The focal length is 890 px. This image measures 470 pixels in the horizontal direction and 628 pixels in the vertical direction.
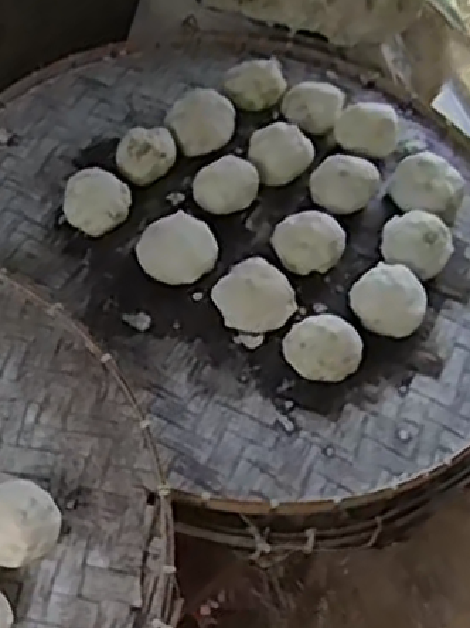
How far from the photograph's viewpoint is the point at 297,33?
1323 millimetres

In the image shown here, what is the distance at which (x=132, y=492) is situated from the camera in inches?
32.44

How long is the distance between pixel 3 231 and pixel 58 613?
1.509 ft

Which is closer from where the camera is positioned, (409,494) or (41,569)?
(41,569)

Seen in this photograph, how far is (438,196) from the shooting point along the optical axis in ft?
3.61

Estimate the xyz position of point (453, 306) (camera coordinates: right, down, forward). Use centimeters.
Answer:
(24.1, -0.4, 105.3)

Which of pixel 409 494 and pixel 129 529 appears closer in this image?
pixel 129 529

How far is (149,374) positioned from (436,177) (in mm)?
420

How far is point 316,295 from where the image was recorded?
1.03m

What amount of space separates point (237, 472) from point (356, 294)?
0.24 m

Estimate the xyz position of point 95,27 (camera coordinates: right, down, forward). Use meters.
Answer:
(-0.208, -0.414, 1.344)

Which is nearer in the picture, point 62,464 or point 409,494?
point 62,464

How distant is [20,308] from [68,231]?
151 mm

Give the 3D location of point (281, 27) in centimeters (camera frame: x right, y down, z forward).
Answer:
(5.8, -39.4, 131.9)

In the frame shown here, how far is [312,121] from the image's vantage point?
117.0cm

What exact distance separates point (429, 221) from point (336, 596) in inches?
30.19

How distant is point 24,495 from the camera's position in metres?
0.77

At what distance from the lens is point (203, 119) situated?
1.13m

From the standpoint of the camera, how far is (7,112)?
45.72 inches

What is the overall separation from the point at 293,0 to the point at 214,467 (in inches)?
28.63

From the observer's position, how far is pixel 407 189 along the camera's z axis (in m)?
1.12
